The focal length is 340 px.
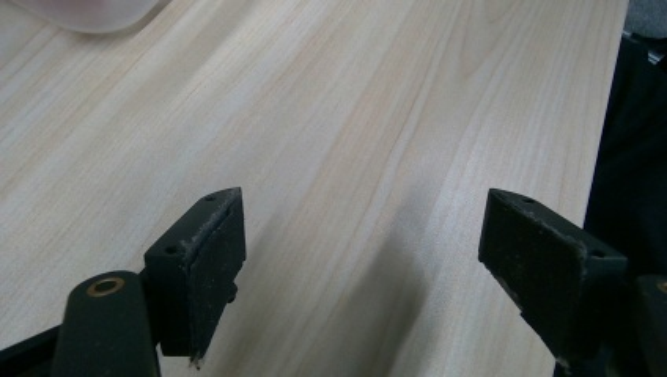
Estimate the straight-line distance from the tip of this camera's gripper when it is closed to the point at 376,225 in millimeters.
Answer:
17

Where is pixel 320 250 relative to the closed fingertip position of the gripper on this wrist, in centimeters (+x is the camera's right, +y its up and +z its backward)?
(-1.4, -1.4, -0.8)

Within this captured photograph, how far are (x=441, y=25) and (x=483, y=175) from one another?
77 mm

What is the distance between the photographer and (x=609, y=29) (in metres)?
0.182

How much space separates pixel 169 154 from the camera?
0.406ft

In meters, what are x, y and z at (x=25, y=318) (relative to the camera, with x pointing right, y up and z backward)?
(-0.092, -0.039, -0.102)

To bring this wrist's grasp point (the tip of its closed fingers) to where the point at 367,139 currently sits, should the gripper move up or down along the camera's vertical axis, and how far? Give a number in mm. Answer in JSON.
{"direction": "up", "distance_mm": 28}

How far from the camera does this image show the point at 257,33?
0.146m

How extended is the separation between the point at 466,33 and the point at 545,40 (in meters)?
0.043

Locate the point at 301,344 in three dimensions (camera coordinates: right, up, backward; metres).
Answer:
(-0.011, -0.051, -0.111)

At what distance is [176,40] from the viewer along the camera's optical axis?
13.9 centimetres

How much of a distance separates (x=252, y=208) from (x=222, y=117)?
1.52 inches

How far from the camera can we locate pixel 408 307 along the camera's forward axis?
0.393ft

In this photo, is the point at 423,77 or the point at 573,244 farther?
the point at 423,77

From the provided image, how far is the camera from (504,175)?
14.3cm

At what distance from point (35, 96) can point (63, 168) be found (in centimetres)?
3.1

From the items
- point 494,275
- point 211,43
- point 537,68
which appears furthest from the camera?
point 537,68

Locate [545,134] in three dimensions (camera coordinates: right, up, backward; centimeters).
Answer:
(9.5, 2.5, -15.3)

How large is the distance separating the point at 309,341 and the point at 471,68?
0.137 metres

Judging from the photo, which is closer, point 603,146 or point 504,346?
point 504,346

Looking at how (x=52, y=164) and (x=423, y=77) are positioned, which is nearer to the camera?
(x=52, y=164)

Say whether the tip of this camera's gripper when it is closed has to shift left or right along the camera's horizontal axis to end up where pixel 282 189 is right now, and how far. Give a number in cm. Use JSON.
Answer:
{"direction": "left", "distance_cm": 2.9}

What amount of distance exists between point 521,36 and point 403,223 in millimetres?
120

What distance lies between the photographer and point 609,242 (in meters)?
0.226

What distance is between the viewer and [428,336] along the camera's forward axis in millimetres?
118

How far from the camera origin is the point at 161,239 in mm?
67

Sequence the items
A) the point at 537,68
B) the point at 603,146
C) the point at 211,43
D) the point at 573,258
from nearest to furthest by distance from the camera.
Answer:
the point at 573,258, the point at 211,43, the point at 537,68, the point at 603,146
